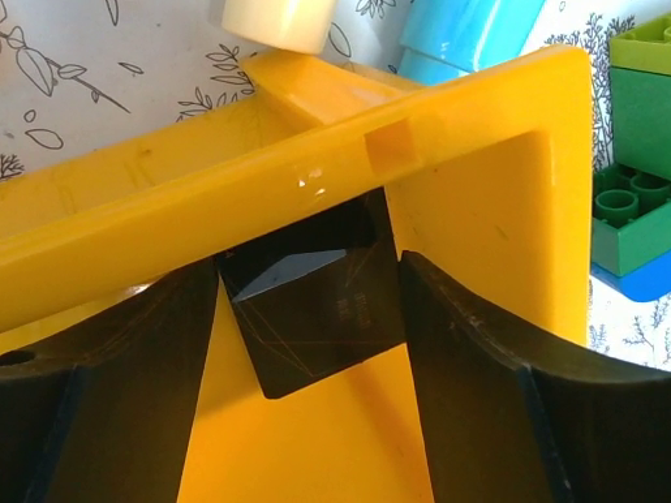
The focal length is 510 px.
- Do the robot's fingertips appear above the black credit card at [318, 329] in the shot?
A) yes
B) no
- A) yes
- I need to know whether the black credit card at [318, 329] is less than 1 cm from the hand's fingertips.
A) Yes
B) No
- B) No
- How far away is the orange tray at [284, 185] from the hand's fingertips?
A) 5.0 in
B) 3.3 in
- B) 3.3 in
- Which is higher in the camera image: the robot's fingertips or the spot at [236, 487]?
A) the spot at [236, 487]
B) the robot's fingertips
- B) the robot's fingertips
